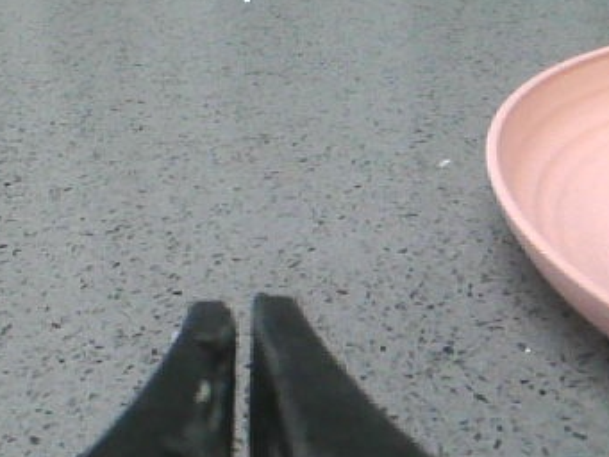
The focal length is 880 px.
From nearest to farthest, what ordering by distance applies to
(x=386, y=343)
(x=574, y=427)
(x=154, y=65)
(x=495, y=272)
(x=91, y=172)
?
1. (x=574, y=427)
2. (x=386, y=343)
3. (x=495, y=272)
4. (x=91, y=172)
5. (x=154, y=65)

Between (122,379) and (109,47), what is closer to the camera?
(122,379)

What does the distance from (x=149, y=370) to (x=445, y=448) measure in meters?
0.073

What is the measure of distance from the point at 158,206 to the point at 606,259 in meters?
0.135

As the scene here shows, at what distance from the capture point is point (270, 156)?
1.026ft

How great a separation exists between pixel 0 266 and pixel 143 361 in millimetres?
65

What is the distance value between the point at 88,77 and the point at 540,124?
197 mm

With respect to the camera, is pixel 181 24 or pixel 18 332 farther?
pixel 181 24

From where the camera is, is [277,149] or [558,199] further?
[277,149]

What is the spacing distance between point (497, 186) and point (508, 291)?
0.102 ft

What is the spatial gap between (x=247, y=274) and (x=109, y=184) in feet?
0.240

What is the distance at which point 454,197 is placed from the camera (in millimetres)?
286

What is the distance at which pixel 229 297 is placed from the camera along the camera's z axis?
24.4cm

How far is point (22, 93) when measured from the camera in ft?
1.202

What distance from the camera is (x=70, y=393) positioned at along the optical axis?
214 millimetres

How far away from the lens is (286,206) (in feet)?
0.930

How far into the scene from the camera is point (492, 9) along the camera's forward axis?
0.433 m

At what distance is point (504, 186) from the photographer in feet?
0.757

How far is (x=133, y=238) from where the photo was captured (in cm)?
27.1

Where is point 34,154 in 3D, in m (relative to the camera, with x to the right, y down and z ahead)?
(-0.100, -0.027, 0.319)

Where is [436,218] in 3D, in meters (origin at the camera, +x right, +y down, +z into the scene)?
(0.040, -0.003, 0.275)

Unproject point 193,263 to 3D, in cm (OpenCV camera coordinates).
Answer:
(-3.3, 1.0, 25.8)

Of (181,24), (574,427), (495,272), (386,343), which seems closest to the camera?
(574,427)
